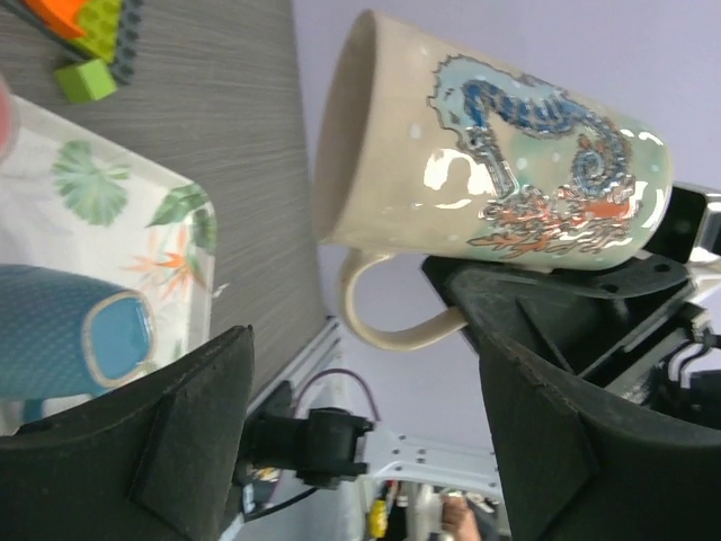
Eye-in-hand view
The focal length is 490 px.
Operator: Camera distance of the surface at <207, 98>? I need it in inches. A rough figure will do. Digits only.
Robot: 21
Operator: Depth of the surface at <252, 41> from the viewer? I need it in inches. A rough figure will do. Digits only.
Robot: 24
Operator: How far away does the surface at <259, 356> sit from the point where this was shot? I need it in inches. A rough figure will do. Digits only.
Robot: 25
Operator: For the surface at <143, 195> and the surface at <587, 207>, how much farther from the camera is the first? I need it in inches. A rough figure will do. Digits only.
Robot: 10
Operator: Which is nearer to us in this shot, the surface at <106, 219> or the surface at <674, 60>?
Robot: surface at <106, 219>
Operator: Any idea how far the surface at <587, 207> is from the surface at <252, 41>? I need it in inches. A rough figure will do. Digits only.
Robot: 22
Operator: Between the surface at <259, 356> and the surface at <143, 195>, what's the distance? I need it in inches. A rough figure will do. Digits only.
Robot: 11
